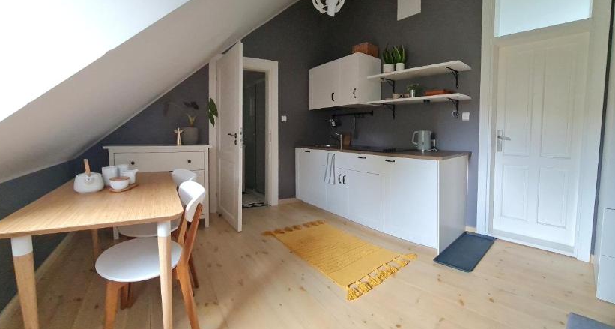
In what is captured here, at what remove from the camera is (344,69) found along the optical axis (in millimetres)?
3323

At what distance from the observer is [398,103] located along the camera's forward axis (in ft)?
10.4

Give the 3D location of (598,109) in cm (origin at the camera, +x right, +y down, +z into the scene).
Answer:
(229, -43, 183)

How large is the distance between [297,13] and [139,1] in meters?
3.44

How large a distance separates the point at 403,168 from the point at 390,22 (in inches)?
80.6

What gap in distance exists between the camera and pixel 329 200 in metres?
3.37

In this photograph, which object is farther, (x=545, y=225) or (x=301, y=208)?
(x=301, y=208)

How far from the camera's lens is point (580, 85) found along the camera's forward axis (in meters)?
1.96

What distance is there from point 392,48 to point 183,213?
299 cm

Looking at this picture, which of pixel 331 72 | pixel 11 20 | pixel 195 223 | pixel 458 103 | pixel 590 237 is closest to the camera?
pixel 11 20

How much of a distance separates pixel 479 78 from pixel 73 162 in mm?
4237

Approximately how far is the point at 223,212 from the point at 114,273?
6.90ft

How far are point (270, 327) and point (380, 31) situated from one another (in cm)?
342

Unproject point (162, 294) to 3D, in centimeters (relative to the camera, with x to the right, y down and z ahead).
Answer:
(-60, 55, 125)

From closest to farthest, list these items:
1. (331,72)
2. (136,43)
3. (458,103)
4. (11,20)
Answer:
(11,20)
(136,43)
(458,103)
(331,72)

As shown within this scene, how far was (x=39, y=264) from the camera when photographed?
212 centimetres

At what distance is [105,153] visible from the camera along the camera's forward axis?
3.16m

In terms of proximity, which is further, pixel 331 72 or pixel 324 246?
pixel 331 72

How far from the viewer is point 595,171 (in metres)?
1.89

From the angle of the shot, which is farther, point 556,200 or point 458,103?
point 458,103

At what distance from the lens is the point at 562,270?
188 cm

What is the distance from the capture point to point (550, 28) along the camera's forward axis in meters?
2.02

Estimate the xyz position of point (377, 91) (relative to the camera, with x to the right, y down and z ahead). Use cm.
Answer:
(93, -96, 335)
